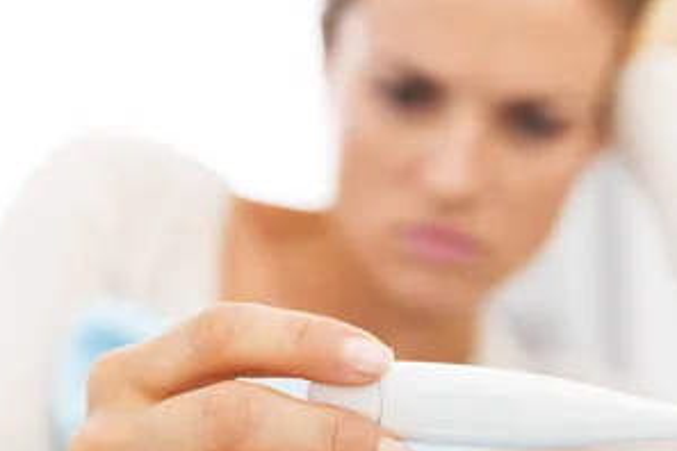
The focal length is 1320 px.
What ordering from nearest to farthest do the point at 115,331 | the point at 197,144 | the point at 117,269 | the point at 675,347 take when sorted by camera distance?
the point at 115,331 → the point at 117,269 → the point at 675,347 → the point at 197,144

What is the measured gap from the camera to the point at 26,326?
28.9 inches

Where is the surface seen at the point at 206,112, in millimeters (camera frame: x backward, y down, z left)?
(-1759, -149, 174)

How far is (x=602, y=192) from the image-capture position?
1655 mm

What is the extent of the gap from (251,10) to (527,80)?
39.7 inches

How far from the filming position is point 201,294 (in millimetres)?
864

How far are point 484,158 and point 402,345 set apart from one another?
189mm

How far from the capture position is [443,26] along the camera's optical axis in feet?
2.62

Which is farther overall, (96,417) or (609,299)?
(609,299)

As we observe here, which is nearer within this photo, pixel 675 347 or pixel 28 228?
pixel 28 228

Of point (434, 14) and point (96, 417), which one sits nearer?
point (96, 417)

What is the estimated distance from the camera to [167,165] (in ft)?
3.00

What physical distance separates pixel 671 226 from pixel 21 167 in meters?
1.08

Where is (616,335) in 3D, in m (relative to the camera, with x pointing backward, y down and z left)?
(-1.64, 0.14, -0.35)

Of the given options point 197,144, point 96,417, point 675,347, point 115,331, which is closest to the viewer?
point 96,417

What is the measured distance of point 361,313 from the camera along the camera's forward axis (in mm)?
962

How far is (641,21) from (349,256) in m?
0.28

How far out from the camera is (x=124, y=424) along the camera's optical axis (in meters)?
0.43

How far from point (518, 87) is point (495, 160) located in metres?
0.05

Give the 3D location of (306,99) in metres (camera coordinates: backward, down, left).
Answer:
(-1.77, -0.17, 0.04)

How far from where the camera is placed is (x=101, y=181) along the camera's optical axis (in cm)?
86

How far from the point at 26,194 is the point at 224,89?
953 mm

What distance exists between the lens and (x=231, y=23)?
1.77 m
